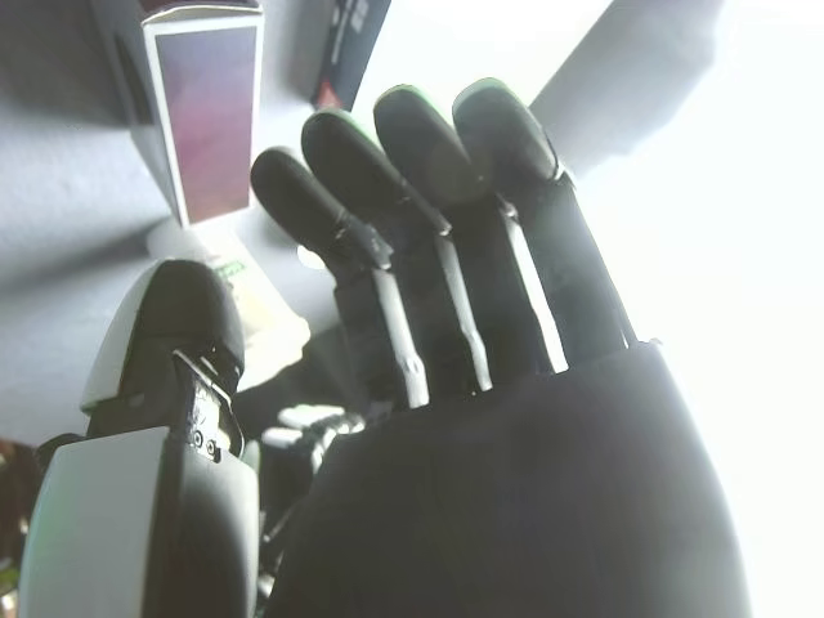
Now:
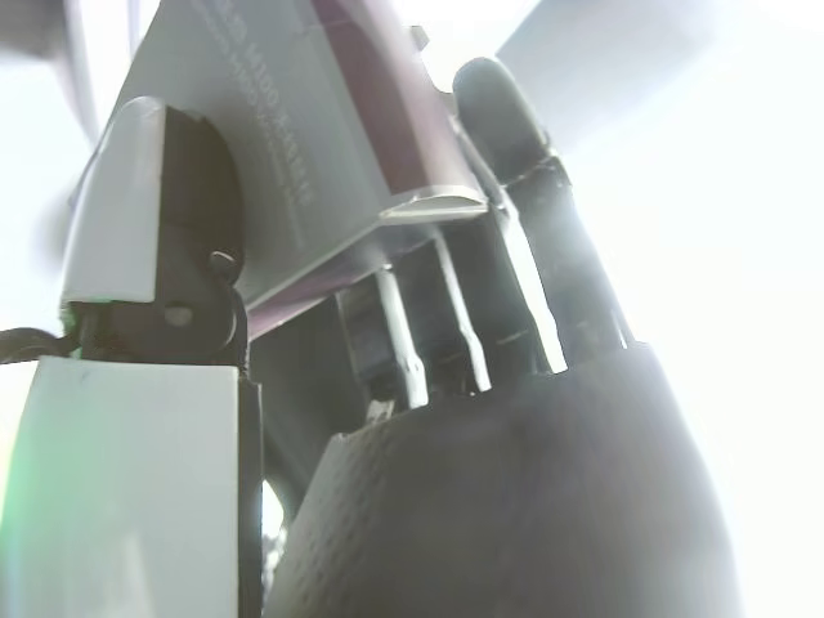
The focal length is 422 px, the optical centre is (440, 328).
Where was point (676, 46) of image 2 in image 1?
[699, 60]
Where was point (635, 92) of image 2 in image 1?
[670, 97]
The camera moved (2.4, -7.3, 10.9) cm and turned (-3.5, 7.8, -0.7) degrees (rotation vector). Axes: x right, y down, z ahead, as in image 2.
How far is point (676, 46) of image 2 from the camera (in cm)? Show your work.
Same point in image 1: (699, 60)
Lens distortion: small
Without the rotation = (699, 60) rotated by (3.5, -7.8, 0.7) degrees = (637, 46)
Shift in x = 637 - 676 = -39 px
Pixels from centre = 637 - 440 = 197 px
Depth = (focal length · move right - pixels from centre · move ahead) / shift = (422 · 2.4 - 197 · 10.9) / (-39) = (1012.8 - 2147.3) / (-39) = -1134.5 / (-39) = 29.1 cm
